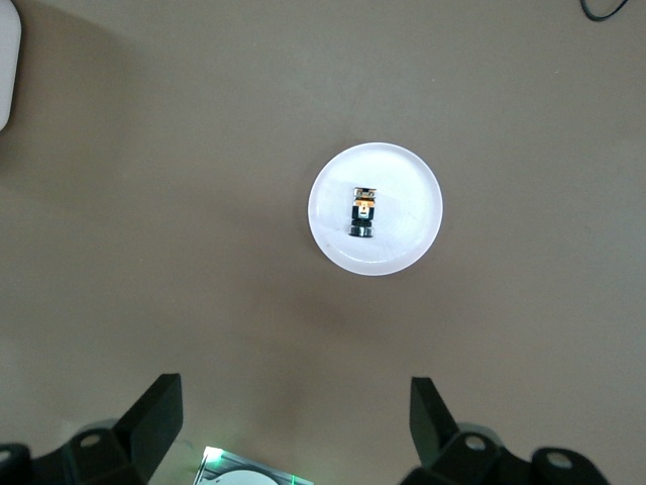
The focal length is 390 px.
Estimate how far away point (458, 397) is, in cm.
61.5
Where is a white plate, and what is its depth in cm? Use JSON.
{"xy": [407, 219], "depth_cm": 55.2}
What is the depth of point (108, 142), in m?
0.545
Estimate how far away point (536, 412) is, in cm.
61.7
